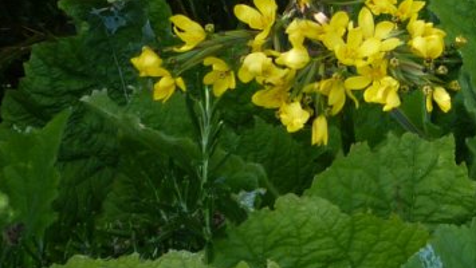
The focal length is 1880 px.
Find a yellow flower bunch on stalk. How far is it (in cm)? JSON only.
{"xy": [309, 42], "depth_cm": 103.7}
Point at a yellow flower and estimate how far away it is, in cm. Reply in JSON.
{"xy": [366, 40], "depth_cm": 99.6}
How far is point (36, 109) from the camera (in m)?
1.180
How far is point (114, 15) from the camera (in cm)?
120.3
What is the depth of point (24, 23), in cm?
133.8
